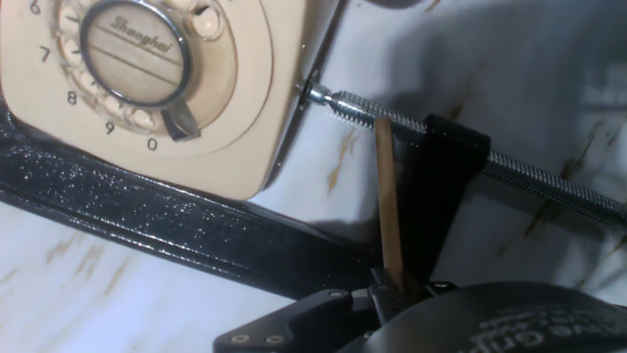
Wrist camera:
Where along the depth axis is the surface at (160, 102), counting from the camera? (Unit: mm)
192 mm
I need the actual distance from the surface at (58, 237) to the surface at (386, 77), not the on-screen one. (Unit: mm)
223 mm
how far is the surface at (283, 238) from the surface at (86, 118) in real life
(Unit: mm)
125 mm
